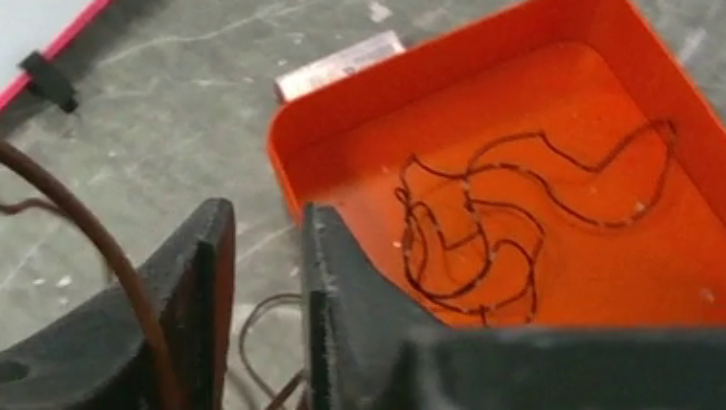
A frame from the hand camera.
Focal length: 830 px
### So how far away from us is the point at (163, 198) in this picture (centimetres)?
42.6 centimetres

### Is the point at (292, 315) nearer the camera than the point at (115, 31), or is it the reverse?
the point at (292, 315)

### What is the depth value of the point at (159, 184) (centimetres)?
42.9 centimetres

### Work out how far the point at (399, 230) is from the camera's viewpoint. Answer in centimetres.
41.3 centimetres

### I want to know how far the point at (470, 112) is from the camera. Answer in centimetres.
43.3 centimetres

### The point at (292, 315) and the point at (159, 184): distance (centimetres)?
9.9 centimetres

